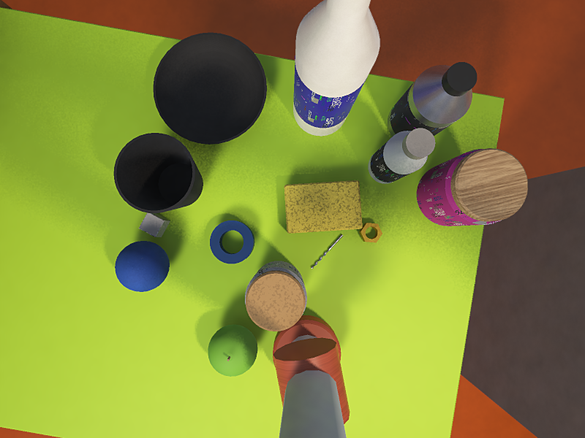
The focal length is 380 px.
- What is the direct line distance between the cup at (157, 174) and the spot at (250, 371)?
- The distance is about 295mm.
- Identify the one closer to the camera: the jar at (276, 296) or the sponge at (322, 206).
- The jar is nearer.
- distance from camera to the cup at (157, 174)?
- The camera is 509mm from the cup at (157, 174).
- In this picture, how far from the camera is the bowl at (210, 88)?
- I'd estimate 522mm.
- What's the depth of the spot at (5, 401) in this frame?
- I'd say 508mm.
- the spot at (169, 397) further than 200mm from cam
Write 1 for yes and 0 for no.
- 1
